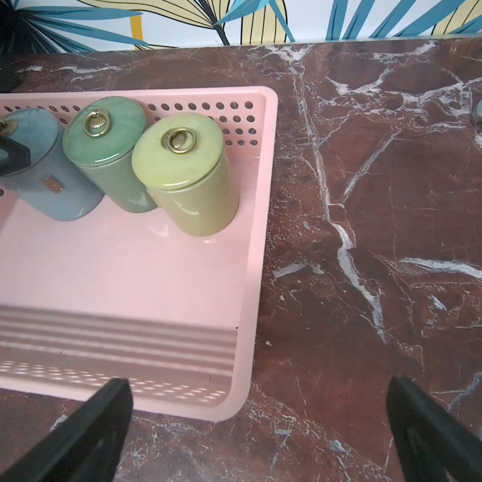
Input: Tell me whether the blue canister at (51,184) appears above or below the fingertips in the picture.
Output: above
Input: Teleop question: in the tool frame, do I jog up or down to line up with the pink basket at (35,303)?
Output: down
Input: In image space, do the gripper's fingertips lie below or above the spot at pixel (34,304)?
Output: below
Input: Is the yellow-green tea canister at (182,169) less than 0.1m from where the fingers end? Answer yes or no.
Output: no
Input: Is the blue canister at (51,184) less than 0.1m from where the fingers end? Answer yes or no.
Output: no
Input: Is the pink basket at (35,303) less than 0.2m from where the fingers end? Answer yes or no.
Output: no
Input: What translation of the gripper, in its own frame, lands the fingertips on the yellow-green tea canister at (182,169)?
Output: 0.061m left, 0.037m up and 0.151m forward
